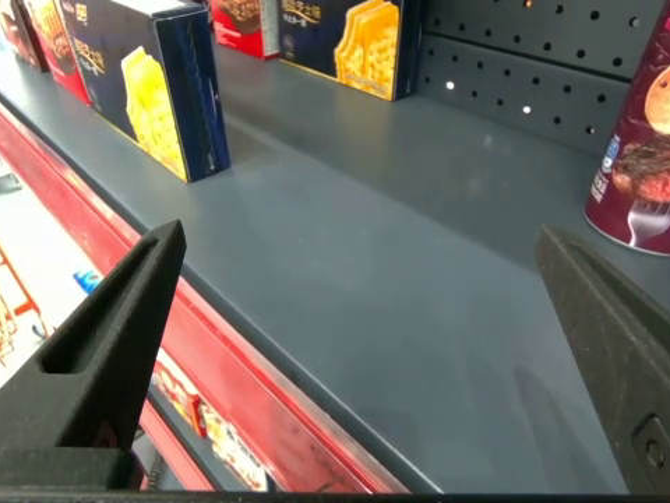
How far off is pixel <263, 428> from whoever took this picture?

21.4 cm

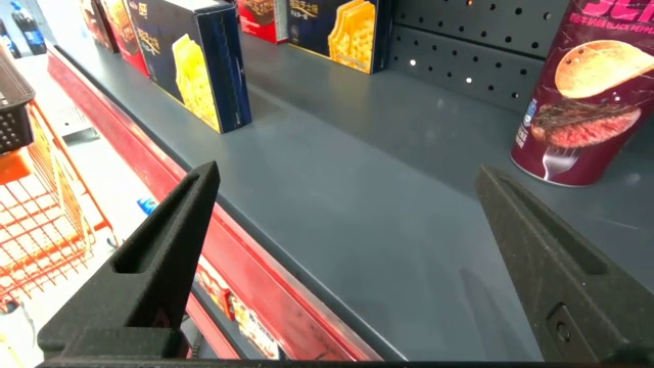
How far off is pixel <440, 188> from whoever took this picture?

27.3 cm

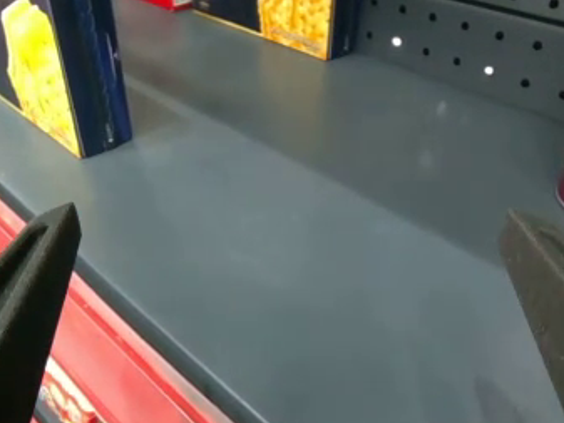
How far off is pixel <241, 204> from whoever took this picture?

29.2 cm

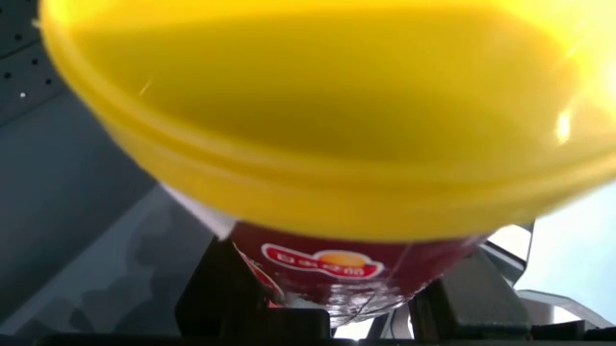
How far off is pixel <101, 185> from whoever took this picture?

27.2 cm

